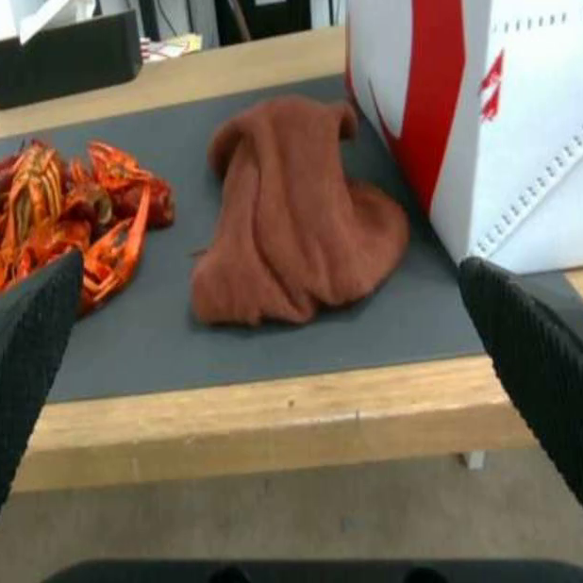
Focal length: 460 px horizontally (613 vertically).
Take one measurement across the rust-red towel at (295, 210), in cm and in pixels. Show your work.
Physical size: about 11.3 cm
Edges: (220, 209), (405, 213)
Size in the image = sqrt((405 - 220)^2 + (213 - 209)^2) = 185 px
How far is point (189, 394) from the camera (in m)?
0.22
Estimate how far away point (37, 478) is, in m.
0.22
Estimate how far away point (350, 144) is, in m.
0.40
